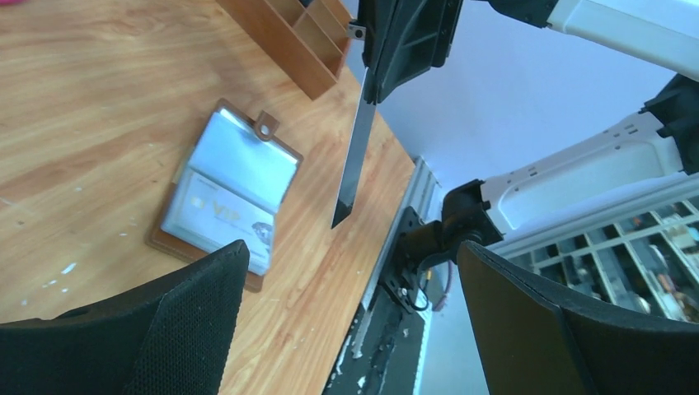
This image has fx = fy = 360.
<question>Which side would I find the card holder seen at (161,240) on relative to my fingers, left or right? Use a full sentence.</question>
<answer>The side of the gripper that the card holder is on is the left.</answer>
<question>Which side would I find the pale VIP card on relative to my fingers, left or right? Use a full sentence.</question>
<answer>The side of the gripper that the pale VIP card is on is the left.</answer>
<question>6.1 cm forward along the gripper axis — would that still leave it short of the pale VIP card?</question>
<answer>Yes</answer>
